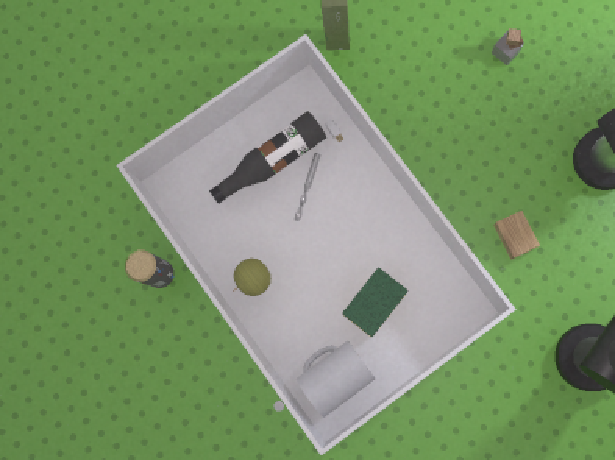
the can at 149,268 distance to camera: 1.3 meters
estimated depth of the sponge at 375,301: 1.4 meters
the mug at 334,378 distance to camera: 1.3 meters
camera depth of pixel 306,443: 1.4 meters
